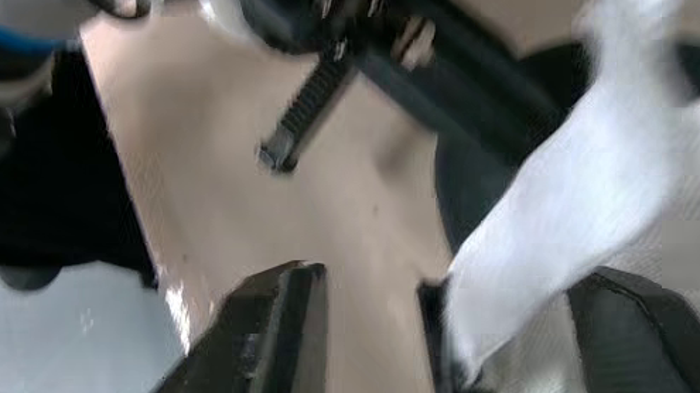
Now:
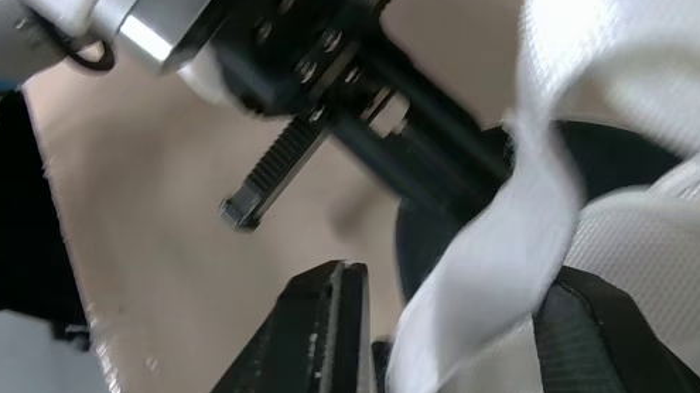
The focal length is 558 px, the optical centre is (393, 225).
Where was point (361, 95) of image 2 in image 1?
[388, 26]
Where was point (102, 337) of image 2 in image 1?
[170, 284]
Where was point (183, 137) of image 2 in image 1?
[229, 87]
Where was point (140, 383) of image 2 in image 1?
[206, 326]
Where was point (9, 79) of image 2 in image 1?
[53, 36]
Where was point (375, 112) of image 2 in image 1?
[407, 45]
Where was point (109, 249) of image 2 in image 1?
[170, 200]
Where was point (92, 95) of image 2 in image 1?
[143, 51]
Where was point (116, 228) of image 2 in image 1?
[175, 180]
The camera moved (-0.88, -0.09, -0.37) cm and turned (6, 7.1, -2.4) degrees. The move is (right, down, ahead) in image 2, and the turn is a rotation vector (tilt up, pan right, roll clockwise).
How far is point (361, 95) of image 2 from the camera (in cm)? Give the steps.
Match in image 1: (388, 26)
Lens distortion: small
Corrected for the turn = (388, 26) rotated by (-6, -7.1, 2.4) degrees = (327, 87)
Parallax in x = 327 − 361 = -34 px
Pixels from centre = 327 − 393 = -66 px
Depth = (focal length × move right − pixels from centre × move ahead) ÷ parallax = (558 × (-0.88) − (-66) × (-0.37)) ÷ (-34) = (-491.04 − 24.42) ÷ (-34) = -515.46 ÷ (-34) = 15.2 cm
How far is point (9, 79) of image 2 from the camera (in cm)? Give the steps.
Match in image 1: (53, 36)
Lens distortion: too large to triangulate
Estimated depth ≈ 19.7 cm
